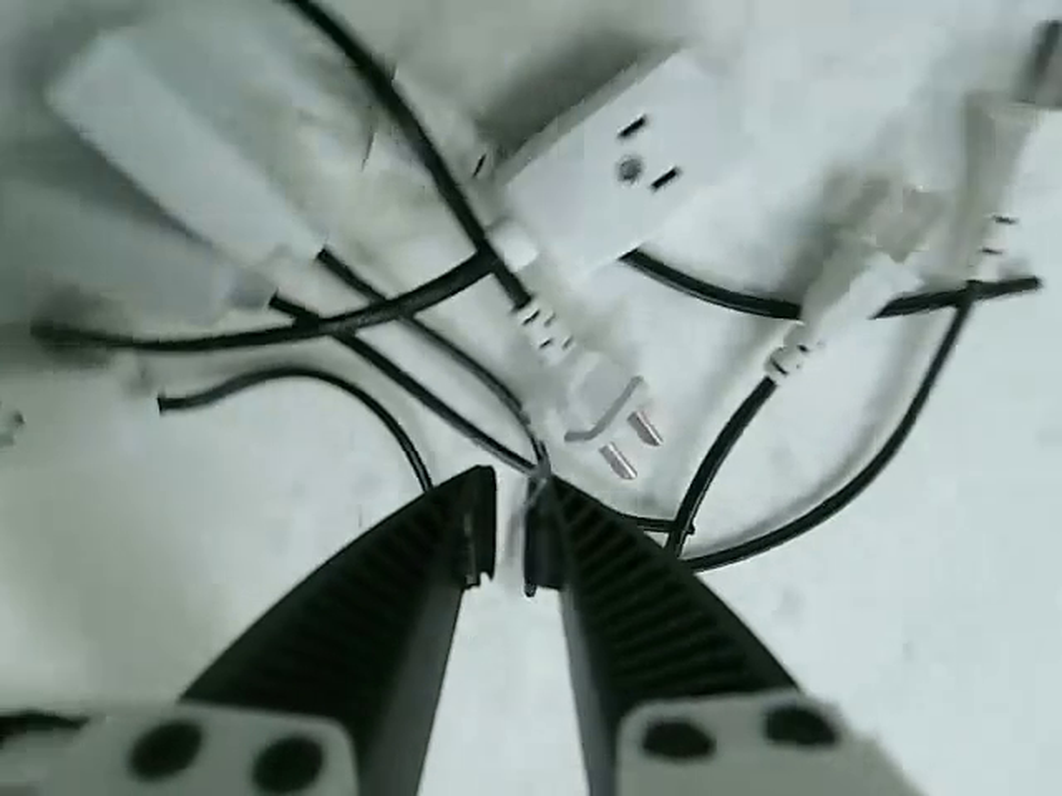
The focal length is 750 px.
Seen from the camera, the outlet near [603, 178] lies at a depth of 16.5 centimeters.
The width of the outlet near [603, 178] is 3.1 centimeters.
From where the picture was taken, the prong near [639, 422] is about 20.3 centimeters away.
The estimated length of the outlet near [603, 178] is 5.3 centimeters.
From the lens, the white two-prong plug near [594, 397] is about 20.1 centimeters away.
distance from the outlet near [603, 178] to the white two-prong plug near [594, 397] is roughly 6.0 centimeters
